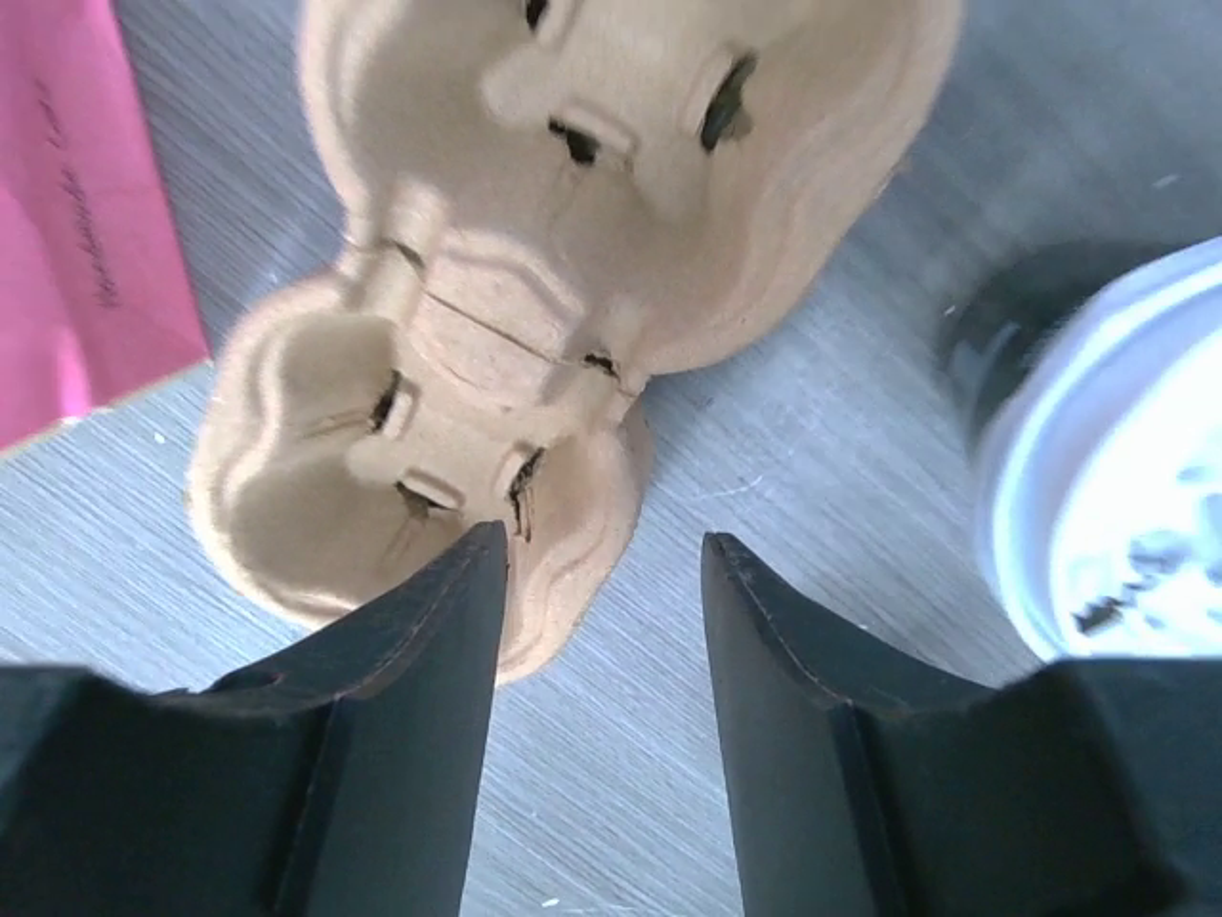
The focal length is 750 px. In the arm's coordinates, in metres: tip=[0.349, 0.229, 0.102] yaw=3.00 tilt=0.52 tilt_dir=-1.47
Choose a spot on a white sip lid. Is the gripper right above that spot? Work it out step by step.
White sip lid: at (1100, 457)
Spot straight below the gripper: (622, 477)
Error right in the picture ≈ 0.081 m
Error up in the picture ≈ 0.030 m
Picture right, in the arm's axes = (cos(yaw), sin(yaw)) = (cos(3.00), sin(3.00)) = (-0.990, 0.141)
Picture up, in the arm's axes = (-sin(yaw), cos(yaw)) = (-0.141, -0.990)
Move = error right * picture right + error up * picture up = 0.081 * (-0.990, 0.141) + 0.030 * (-0.141, -0.990) = (-0.084, -0.018) m
Target = tip + move = (0.349, 0.229) + (-0.084, -0.018) = (0.265, 0.211) m
Distance to move = sqrt((-0.084)^2 + (-0.018)^2) = 0.086 m
Lined up (within 0.02 m)? 0.086 >= 0.02, so no
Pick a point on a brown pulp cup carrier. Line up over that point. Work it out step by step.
Brown pulp cup carrier: at (596, 191)
Spot straight below the gripper: (622, 477)
Error right in the picture ≈ -0.006 m
Error up in the picture ≈ 0.066 m
Picture right, in the arm's axes = (cos(yaw), sin(yaw)) = (cos(3.00), sin(3.00)) = (-0.990, 0.141)
Picture up, in the arm's axes = (-sin(yaw), cos(yaw)) = (-0.141, -0.990)
Move = error right * picture right + error up * picture up = -0.006 * (-0.990, 0.141) + 0.066 * (-0.141, -0.990) = (-0.003, -0.066) m
Target = tip + move = (0.349, 0.229) + (-0.003, -0.066) = (0.346, 0.163) m
Distance to move = sqrt((-0.003)^2 + (-0.066)^2) = 0.066 m
Lined up before the move (within 0.02 m)? 0.066 >= 0.02, so no
